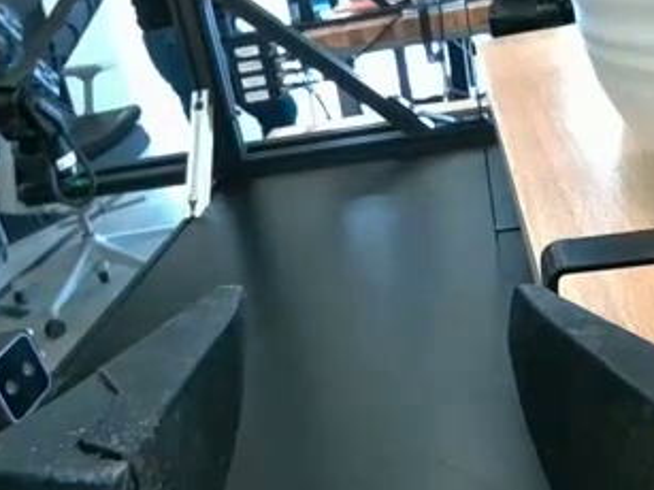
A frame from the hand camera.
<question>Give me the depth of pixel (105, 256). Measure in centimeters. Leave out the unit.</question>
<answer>349.4</answer>
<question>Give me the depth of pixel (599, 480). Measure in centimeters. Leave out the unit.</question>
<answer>8.1</answer>
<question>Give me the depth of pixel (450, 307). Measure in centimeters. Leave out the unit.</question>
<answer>48.7</answer>
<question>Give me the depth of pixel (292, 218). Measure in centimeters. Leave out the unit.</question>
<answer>69.9</answer>
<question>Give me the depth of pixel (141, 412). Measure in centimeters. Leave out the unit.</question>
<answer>6.7</answer>
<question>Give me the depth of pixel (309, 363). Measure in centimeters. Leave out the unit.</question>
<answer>45.6</answer>
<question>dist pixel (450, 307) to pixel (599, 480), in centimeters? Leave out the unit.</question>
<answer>40.9</answer>
